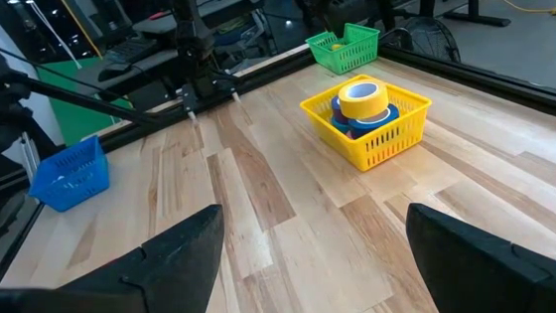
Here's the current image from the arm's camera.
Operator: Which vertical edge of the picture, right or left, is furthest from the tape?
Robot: left
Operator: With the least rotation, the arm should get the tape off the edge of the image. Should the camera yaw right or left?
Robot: left
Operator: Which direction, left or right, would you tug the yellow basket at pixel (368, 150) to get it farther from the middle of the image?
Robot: right
